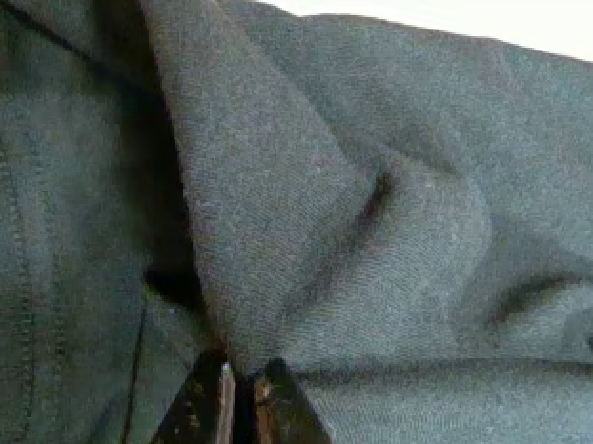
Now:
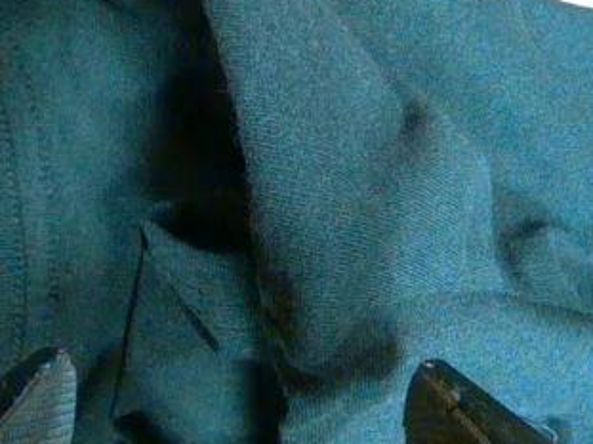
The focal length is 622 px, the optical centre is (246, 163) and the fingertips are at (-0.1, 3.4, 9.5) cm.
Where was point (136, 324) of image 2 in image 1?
[141, 376]
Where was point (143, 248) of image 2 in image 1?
[145, 304]
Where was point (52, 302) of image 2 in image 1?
[59, 358]
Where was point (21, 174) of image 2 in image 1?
[28, 235]
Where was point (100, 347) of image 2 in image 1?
[106, 400]
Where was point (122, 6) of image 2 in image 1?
[120, 75]
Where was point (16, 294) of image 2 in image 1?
[23, 351]
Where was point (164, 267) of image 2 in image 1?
[162, 324]
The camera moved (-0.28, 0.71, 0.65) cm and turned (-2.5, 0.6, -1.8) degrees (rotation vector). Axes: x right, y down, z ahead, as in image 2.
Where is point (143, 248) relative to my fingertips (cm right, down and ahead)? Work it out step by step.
Same point in image 1: (145, 304)
Lens distortion: small
Corrected for the turn = (145, 304) rotated by (2.5, -0.6, 1.8) degrees = (135, 273)
Parallax in y = 273 − 248 = 25 px
Pixels from centre = 273 − 163 = 110 px
Depth = (focal length × move down − pixels from centre × move ahead) / parallax = (622 × 0.71 − 110 × 0.65) / 25 = (441.62 − 71.5) / 25 = 370.12 / 25 = 14.8 cm
Right of the camera = (x − centre x) × depth / focal length = (143 − 246) × 14.8 / 622 = -2.5 cm
Down from the camera = (y − centre y) × depth / focal length = (248 − 163) × 14.8 / 622 = 2.0 cm
From the fingertips = (right, down, depth) − fingertips = (-2.5, 2.0, 14.8) − (-0.1, 3.4, 9.5) = (-2.4, -1.4, 5.3) cm
Would the fingertips close on that exact spot? no
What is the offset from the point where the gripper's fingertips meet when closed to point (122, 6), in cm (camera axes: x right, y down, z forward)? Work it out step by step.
Same point in image 1: (120, 75)
Lens distortion: small
Corrected for the turn = (120, 75) rotated by (2.5, -0.6, 1.8) degrees = (116, 43)
Parallax in y = 43 − 6 = 37 px
Pixels from centre = 43 − 163 = -120 px
Depth = (focal length × move down − pixels from centre × move ahead) / parallax = (622 × 0.71 − (-120) × 0.65) / 37 = (441.62 − (-78)) / 37 = 519.62 / 37 = 14.0 cm
Right of the camera = (x − centre x) × depth / focal length = (122 − 246) × 14.0 / 622 = -2.8 cm
Down from the camera = (y − centre y) × depth / focal length = (6 − 163) × 14.0 / 622 = -3.5 cm
From the fingertips = (right, down, depth) − fingertips = (-2.8, -3.5, 14.0) − (-0.1, 3.4, 9.5) = (-2.7, -6.9, 4.5) cm
Would the fingertips close on that exact spot? no
